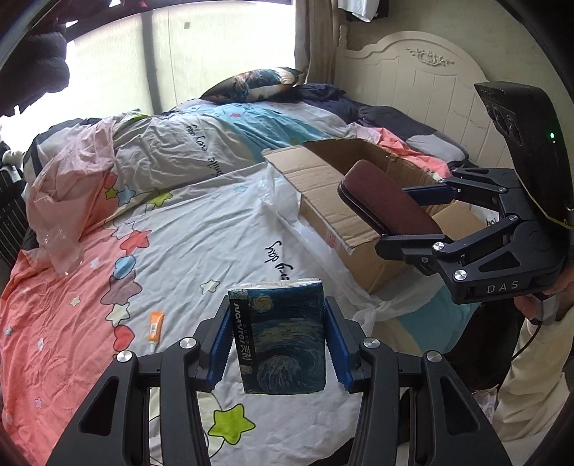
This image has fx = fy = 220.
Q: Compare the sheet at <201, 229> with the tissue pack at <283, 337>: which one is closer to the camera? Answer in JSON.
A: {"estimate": "tissue pack"}
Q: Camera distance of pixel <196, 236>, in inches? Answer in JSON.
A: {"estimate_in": 16.7}
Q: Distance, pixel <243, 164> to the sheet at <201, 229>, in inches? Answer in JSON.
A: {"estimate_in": 10.6}
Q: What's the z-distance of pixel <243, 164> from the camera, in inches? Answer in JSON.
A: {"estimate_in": 23.7}
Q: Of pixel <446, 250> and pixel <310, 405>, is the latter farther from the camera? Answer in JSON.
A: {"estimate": true}
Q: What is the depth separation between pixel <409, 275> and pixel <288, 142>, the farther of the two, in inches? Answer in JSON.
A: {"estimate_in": 11.9}
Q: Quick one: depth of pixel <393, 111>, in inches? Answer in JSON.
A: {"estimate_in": 37.5}
